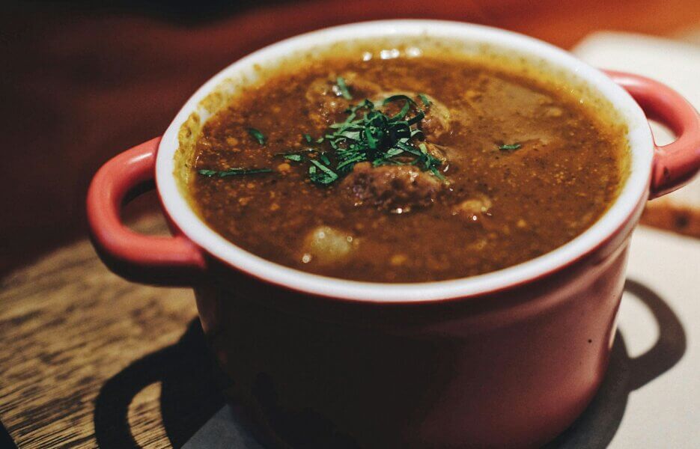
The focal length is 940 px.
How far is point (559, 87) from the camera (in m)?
0.253
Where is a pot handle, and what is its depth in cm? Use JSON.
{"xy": [129, 242], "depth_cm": 19.6}
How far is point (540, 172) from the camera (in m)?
0.225
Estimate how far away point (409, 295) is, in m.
0.179
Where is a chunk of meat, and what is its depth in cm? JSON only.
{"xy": [391, 187], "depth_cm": 21.6}
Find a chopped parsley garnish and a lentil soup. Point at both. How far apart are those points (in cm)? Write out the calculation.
Chopped parsley garnish: pixel (371, 142), depth ≈ 22.9 cm
Lentil soup: pixel (403, 166), depth ≈ 21.8 cm
Difference in the image plane ≈ 1.0 cm
Depth difference = 22.9 - 21.8 = 1.1 cm
Total distance = √(difference in the image plane² + depth difference²) = √(1.0² + 1.1²) = 1.5 cm
